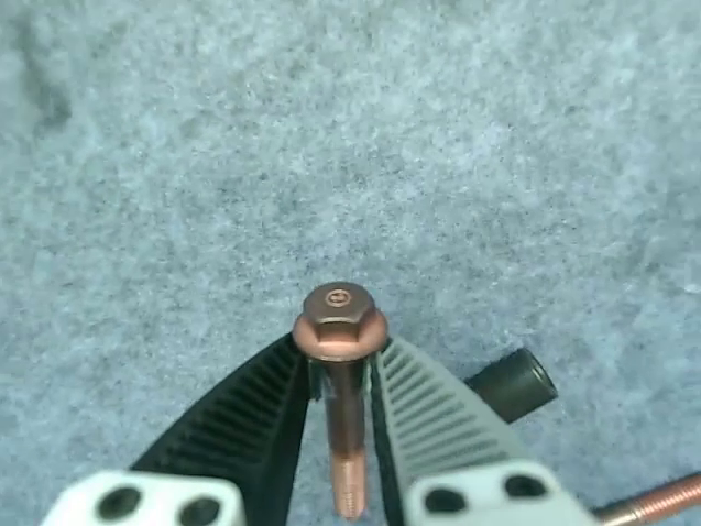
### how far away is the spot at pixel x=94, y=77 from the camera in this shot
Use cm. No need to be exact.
About 13 cm from the camera.

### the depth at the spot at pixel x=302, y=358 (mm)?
I'd say 115 mm.

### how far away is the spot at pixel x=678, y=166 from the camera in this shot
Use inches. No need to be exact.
Approximately 5 in.

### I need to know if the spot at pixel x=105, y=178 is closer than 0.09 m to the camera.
no

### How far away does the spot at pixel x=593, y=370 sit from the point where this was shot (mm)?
That's 158 mm.

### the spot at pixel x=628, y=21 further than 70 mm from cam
yes

